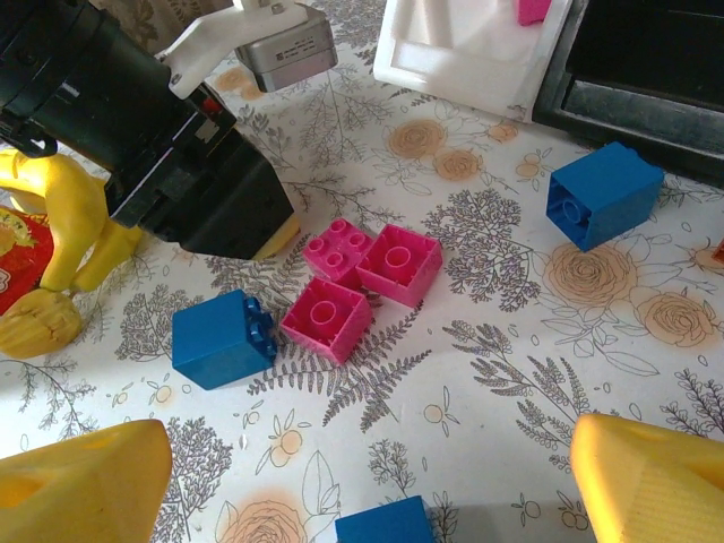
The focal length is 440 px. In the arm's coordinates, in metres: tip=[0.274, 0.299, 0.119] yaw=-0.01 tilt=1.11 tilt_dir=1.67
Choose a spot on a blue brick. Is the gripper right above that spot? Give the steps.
Blue brick: pixel (604, 192)
Going straight down, the gripper lands at: (418, 502)
Error right in the image ~ 0.098 m
Error up in the image ~ 0.123 m
Image right, in the arm's axes = (cos(yaw), sin(yaw)) = (cos(-0.01), sin(-0.01)) = (1.000, -0.010)
Image up, in the arm's axes = (-sin(yaw), cos(yaw)) = (0.010, 1.000)
Move = error right * image right + error up * image up = 0.098 * (1.000, -0.010) + 0.123 * (0.010, 1.000) = (0.099, 0.122) m
New position = tip + move = (0.274, 0.299) + (0.099, 0.122) = (0.373, 0.421) m
Distance to move = sqrt(0.099**2 + 0.122**2) = 0.157 m
Lined up (within 0.02 m)? 0.157 >= 0.02, so no
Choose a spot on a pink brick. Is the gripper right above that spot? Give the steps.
Pink brick: pixel (401, 265)
Going straight down, the gripper lands at: (418, 502)
Error right in the image ~ 0.000 m
Error up in the image ~ 0.107 m
Image right, in the arm's axes = (cos(yaw), sin(yaw)) = (cos(-0.01), sin(-0.01)) = (1.000, -0.010)
Image up, in the arm's axes = (-sin(yaw), cos(yaw)) = (0.010, 1.000)
Move = error right * image right + error up * image up = 0.000 * (1.000, -0.010) + 0.107 * (0.010, 1.000) = (0.001, 0.107) m
New position = tip + move = (0.274, 0.299) + (0.001, 0.107) = (0.275, 0.406) m
Distance to move = sqrt(0.001**2 + 0.107**2) = 0.107 m
Lined up (within 0.02 m)? 0.107 >= 0.02, so no
